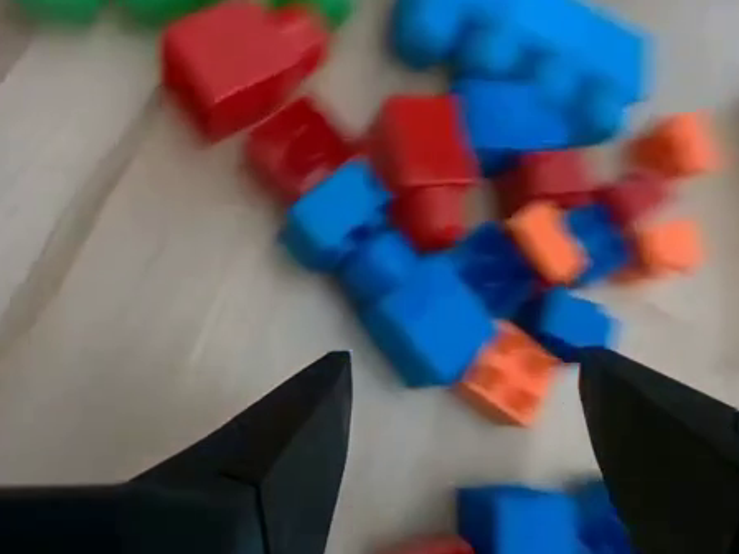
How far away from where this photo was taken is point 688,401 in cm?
7.5

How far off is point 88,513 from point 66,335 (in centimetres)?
17.0

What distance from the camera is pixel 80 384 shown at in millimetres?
181

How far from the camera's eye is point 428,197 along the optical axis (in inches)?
8.13

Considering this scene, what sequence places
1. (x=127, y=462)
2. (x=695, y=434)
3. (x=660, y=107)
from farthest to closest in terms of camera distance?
(x=660, y=107) → (x=127, y=462) → (x=695, y=434)

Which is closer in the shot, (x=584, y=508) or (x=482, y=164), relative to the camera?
(x=584, y=508)

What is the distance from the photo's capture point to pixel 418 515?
20.5 cm

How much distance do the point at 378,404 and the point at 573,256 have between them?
101 millimetres

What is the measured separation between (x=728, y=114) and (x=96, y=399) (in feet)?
1.269

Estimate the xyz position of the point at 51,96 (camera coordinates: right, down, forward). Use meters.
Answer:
(-0.116, -0.066, 0.202)

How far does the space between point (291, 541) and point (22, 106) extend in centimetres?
19.7

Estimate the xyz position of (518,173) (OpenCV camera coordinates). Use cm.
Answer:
(6.7, -4.6, 23.2)

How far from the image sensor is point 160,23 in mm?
216

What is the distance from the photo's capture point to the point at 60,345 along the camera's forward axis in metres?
0.182

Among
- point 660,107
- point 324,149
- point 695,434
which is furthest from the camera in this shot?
point 660,107

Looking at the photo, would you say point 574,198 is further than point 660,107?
No

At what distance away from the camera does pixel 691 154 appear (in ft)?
0.834

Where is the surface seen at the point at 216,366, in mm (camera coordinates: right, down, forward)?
(-55, 33, 196)

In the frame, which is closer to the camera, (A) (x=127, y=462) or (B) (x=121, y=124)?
(A) (x=127, y=462)

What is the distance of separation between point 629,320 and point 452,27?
16.8cm

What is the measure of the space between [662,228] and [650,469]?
0.207 metres

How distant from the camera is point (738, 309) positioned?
0.960ft

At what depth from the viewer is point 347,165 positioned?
19.7cm
